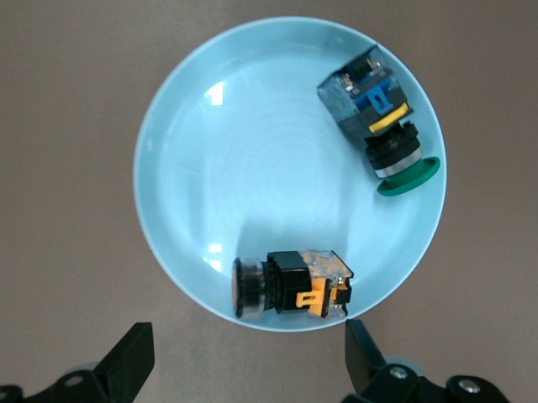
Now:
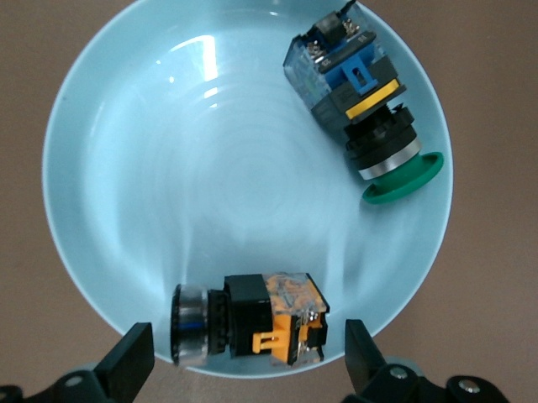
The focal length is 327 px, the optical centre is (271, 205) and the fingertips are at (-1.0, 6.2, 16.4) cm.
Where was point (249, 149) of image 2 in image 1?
[288, 153]
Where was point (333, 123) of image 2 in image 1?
[356, 134]
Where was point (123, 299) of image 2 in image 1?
[189, 270]
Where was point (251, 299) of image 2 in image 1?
[294, 267]
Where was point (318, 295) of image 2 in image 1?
[343, 265]
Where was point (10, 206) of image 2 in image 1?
[99, 197]
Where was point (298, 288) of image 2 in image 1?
[326, 261]
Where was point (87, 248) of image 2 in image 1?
[162, 230]
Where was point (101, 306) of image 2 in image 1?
[174, 274]
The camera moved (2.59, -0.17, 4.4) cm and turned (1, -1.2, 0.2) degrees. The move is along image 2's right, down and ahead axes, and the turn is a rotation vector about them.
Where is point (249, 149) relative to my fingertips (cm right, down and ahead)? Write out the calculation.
Same point in image 1: (288, 153)
Lens distortion: small
Corrected for the turn = (288, 153) rotated by (-1, 1.2, -0.2) degrees = (295, 159)
Parallax in x = 295 - 249 = 46 px
Pixels from centre = 295 - 271 = 24 px
Depth = (focal length · move right - pixels from centre · move ahead) / parallax = (327 · 2.59 - 24 · 4.4) / 46 = (846.93 - 105.6) / 46 = 741.33 / 46 = 16.1 cm
Right of the camera = (x - centre x) · depth / focal length = (249 - 271) · 16.1 / 327 = -1.1 cm
Down from the camera = (y - centre y) · depth / focal length = (149 - 205) · 16.1 / 327 = -2.8 cm
From the fingertips = (right, down, depth) - fingertips = (-1.1, -2.8, 16.1) - (-1.0, 6.2, 16.4) = (-0.1, -9.0, -0.3) cm
Between the fingers? no
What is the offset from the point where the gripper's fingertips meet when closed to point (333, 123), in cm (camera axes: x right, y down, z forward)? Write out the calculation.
Same point in image 1: (356, 134)
Lens distortion: small
Corrected for the turn = (356, 134) rotated by (-1, 1.2, -0.2) degrees = (363, 139)
Parallax in x = 363 - 333 = 30 px
Pixels from centre = 363 - 271 = 92 px
Depth = (focal length · move right - pixels from centre · move ahead) / parallax = (327 · 2.59 - 92 · 4.4) / 30 = (846.93 - 404.8) / 30 = 442.13 / 30 = 14.7 cm
Right of the camera = (x - centre x) · depth / focal length = (333 - 271) · 14.7 / 327 = 2.8 cm
Down from the camera = (y - centre y) · depth / focal length = (123 - 205) · 14.7 / 327 = -3.7 cm
From the fingertips = (right, down, depth) - fingertips = (2.8, -3.7, 14.7) - (-1.0, 6.2, 16.4) = (3.8, -9.9, -1.7) cm
Between the fingers? no
